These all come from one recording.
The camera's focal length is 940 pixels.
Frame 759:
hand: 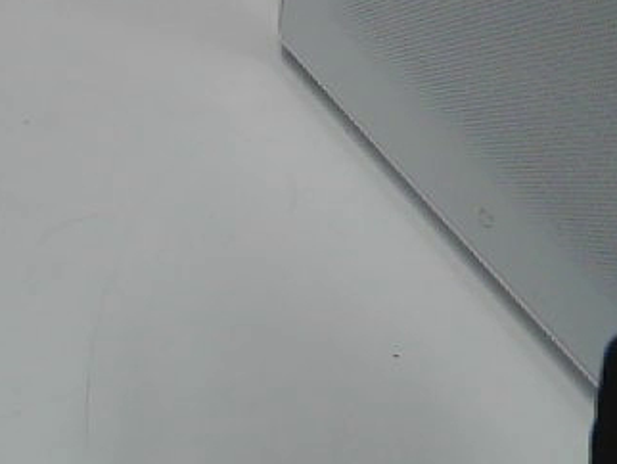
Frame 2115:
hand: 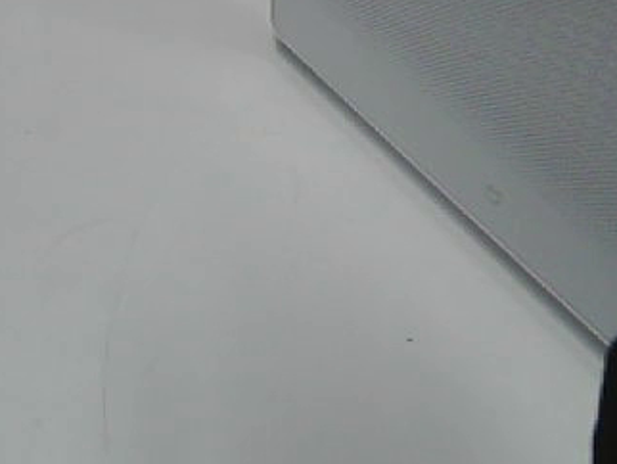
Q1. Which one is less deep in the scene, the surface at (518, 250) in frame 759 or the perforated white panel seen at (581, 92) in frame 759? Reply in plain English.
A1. The perforated white panel seen at (581, 92) in frame 759 is nearer.

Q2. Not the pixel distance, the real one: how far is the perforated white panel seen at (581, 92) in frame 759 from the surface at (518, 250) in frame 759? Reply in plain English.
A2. 9.2 centimeters

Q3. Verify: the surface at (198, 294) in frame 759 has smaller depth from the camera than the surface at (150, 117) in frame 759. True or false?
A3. True.

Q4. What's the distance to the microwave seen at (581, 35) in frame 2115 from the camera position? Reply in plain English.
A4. I'd say 35.1 centimeters.

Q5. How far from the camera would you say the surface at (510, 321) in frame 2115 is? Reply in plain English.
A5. Depth: 43.8 centimeters.

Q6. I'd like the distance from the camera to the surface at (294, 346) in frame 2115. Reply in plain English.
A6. The depth is 42.5 centimeters.

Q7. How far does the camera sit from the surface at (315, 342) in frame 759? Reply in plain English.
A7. Around 42.5 centimeters.

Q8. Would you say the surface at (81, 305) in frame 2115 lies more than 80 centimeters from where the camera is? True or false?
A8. False.

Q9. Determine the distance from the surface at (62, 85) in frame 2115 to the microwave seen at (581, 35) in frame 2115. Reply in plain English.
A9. Approximately 29.6 centimeters.

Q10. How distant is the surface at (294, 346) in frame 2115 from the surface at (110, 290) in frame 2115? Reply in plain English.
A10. I get 9.1 centimeters.

